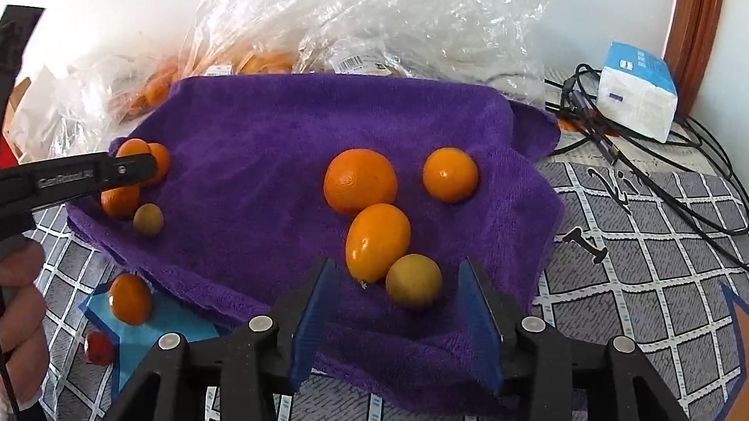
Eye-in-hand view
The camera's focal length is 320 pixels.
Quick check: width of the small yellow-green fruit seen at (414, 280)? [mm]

27 millimetres

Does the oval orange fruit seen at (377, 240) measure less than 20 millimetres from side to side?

no

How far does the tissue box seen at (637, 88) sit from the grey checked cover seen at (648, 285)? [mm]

198 millimetres

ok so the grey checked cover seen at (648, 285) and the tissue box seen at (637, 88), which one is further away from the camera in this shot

the tissue box

